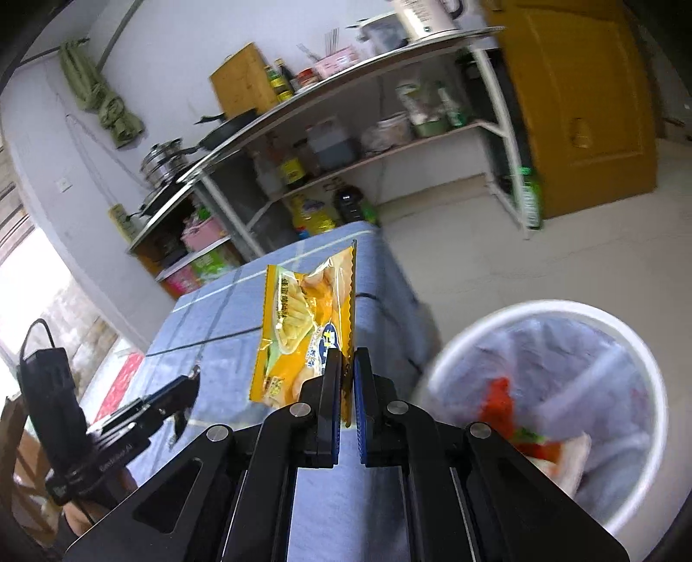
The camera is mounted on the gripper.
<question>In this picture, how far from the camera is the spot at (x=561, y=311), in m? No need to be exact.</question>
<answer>Approximately 0.19 m.</answer>
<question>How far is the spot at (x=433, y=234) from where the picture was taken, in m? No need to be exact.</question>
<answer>Approximately 1.07 m.</answer>
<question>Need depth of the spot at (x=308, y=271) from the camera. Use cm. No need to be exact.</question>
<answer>Approximately 43 cm.</answer>
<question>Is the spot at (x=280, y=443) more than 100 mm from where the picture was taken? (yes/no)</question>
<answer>No.</answer>
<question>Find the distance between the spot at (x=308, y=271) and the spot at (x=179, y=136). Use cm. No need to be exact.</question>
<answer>Approximately 140 cm.</answer>
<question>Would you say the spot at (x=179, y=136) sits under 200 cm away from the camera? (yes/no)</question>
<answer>Yes.</answer>
